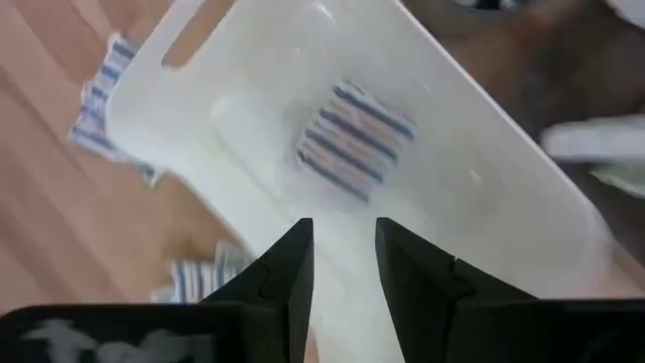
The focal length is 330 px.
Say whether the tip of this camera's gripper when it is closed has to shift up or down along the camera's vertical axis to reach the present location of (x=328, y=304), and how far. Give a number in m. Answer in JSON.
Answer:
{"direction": "down", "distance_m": 0.071}

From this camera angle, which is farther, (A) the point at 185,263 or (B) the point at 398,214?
(A) the point at 185,263

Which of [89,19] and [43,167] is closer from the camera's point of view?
[89,19]

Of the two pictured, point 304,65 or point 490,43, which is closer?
point 490,43

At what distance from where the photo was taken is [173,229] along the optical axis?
256 millimetres

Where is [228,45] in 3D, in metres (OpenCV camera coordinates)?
(-0.052, -0.075, 0.184)

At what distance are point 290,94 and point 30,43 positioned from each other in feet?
0.719

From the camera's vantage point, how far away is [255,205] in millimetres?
227

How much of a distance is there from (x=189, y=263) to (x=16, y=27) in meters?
0.231

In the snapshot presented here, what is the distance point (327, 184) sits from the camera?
0.219 m

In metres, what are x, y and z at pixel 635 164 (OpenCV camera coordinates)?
(0.168, -0.008, 0.173)

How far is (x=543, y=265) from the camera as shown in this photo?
0.198 metres

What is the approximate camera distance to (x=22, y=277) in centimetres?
30.2

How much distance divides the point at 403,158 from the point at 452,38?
74 millimetres

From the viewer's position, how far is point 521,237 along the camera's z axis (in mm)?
197

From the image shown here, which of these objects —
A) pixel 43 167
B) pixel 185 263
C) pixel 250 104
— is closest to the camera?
pixel 250 104

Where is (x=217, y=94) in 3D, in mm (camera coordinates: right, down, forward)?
(-68, -56, 216)

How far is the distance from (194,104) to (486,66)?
0.572 feet

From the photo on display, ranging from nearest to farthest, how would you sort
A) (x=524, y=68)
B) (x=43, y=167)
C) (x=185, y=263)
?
(x=524, y=68), (x=185, y=263), (x=43, y=167)

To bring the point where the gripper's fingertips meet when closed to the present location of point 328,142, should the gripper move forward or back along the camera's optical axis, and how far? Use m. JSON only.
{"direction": "forward", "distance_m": 0.106}

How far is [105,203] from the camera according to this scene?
26.6cm

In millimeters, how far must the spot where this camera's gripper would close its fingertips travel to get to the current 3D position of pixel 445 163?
115

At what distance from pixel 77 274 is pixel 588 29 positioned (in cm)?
41.0

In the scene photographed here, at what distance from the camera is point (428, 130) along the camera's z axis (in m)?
0.199

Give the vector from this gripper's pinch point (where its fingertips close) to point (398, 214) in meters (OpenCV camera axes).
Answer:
(0.040, 0.004, 0.102)

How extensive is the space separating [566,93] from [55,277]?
41.5 cm

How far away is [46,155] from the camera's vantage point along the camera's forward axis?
10.69 inches
